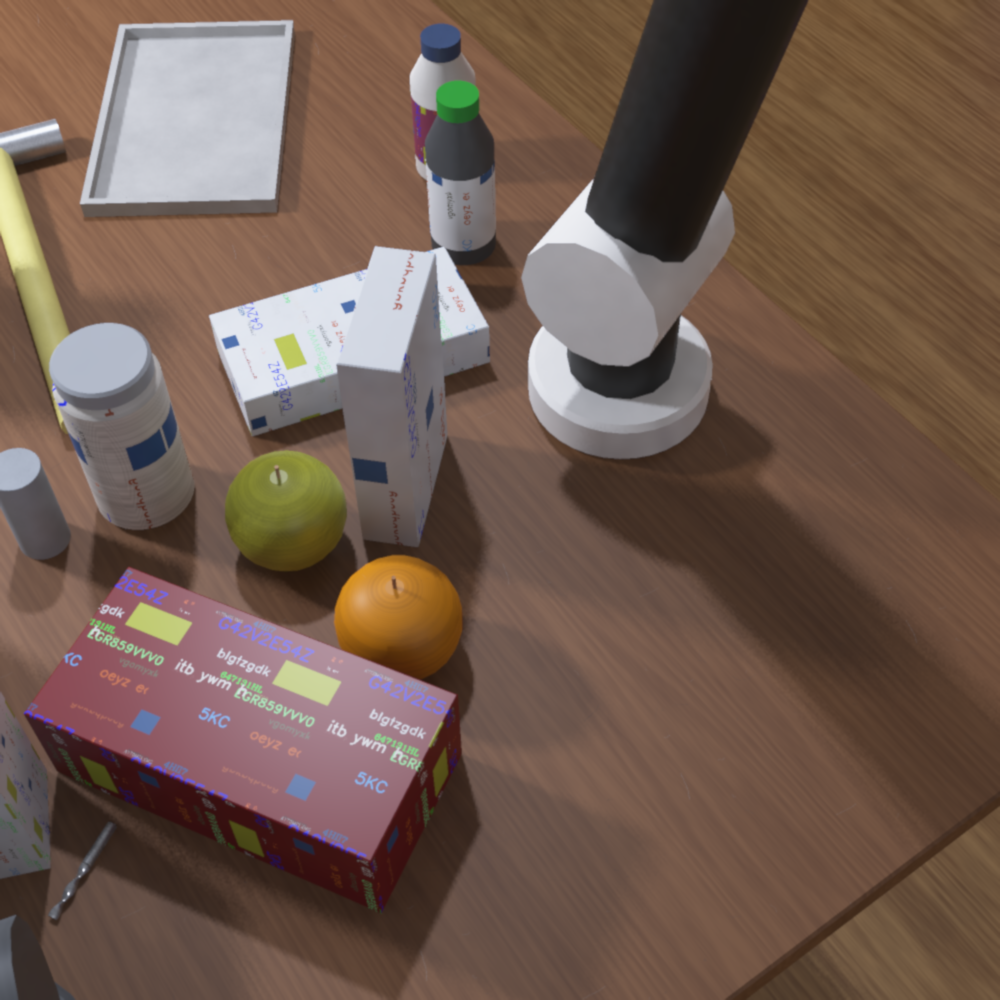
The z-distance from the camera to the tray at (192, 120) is 119 centimetres.
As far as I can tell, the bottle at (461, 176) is 102 centimetres from the camera.
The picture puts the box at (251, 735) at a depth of 78 centimetres.
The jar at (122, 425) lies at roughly 86 centimetres from the camera.
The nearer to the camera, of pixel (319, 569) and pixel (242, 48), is pixel (319, 569).
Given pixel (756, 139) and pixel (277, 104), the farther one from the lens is pixel (756, 139).
